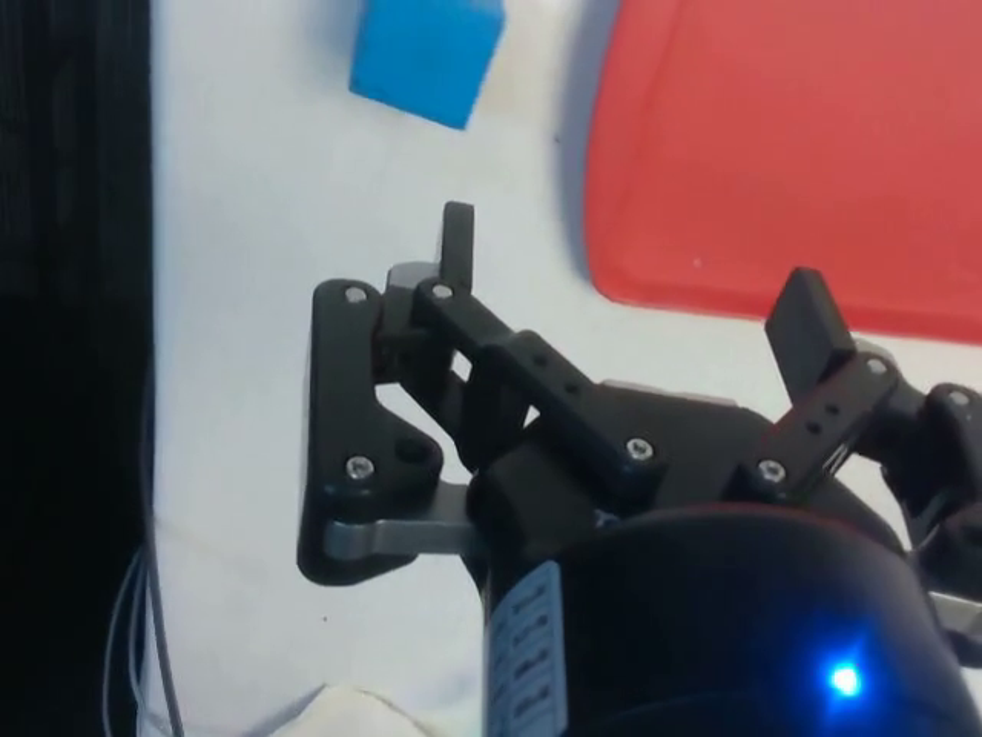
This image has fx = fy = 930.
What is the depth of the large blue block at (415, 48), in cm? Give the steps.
True size: about 5.1 cm
Edges: (357, 34), (487, 66)
Size in pixels = sqrt((487 - 357)^2 + (66 - 34)^2) = 134 px
Distance = focal length * true size / size in pixels = 930 * 5.1 / 134 = 35.4 cm
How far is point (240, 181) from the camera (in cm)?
45.4
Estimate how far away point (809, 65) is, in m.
0.426
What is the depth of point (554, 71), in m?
0.423
